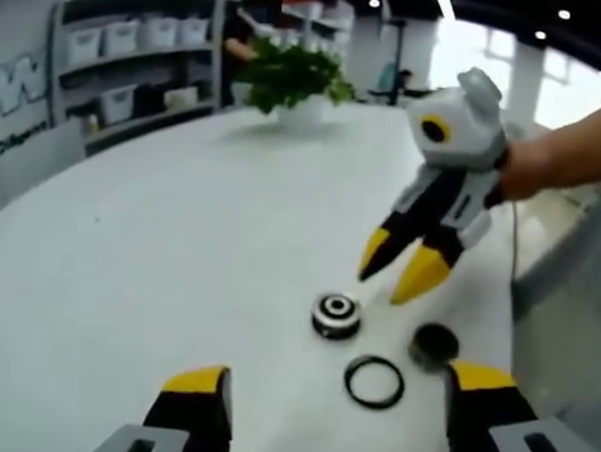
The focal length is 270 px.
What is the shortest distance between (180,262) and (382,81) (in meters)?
2.04

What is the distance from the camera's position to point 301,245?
326mm

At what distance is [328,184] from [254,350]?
0.34 m

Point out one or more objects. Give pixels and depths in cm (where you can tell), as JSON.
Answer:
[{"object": "white counter", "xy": [143, 247], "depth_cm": 31.9}, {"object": "loose black rubber ring", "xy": [373, 381]}, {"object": "metal wheel", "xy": [336, 314], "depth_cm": 21.3}]

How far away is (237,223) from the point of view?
36.6cm

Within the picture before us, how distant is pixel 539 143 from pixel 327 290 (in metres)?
0.27

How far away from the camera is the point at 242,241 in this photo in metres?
0.33

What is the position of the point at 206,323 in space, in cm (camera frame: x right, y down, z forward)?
(-8.6, 8.6, 22.5)

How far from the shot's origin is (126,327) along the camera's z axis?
0.21 m

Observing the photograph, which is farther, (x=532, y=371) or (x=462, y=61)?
(x=462, y=61)

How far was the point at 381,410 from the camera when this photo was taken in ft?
0.51

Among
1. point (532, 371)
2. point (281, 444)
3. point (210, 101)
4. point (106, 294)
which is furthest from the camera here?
point (210, 101)

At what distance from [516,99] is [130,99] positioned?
5.48 meters

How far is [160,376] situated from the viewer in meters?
0.18

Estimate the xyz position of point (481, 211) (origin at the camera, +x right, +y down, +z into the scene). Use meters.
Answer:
(0.128, -0.012, 0.164)

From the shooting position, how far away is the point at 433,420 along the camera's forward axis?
14.3 centimetres

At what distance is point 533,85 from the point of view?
2.99 metres

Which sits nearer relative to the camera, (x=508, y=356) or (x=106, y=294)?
(x=508, y=356)
